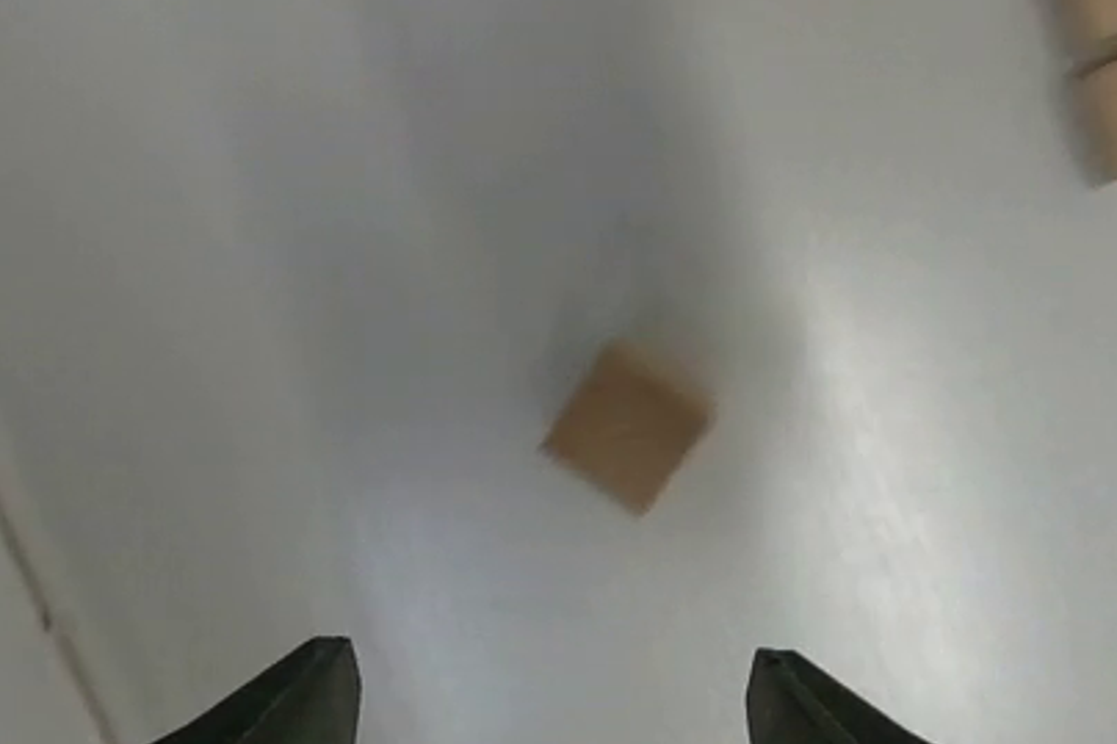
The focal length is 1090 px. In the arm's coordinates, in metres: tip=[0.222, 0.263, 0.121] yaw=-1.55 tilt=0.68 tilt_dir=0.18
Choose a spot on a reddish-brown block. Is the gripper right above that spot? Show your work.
Reddish-brown block: at (626, 432)
Spot straight below the gripper: (613, 511)
Error right in the picture: about 0.005 m
Error up in the picture: about 0.024 m
Picture right, in the arm's axes = (cos(yaw), sin(yaw)) = (cos(-1.55), sin(-1.55)) = (0.021, -1.000)
Picture up, in the arm's axes = (-sin(yaw), cos(yaw)) = (1.000, 0.021)
Move = error right * picture right + error up * picture up = 0.005 * (0.021, -1.000) + 0.024 * (1.000, 0.021) = (0.024, -0.004) m
New position = tip + move = (0.222, 0.263) + (0.024, -0.004) = (0.246, 0.259) m
Length of the move = sqrt(0.024^2 + (-0.004)^2) = 0.024 m
Lined up (within 0.02 m)? 0.024 >= 0.02, so no
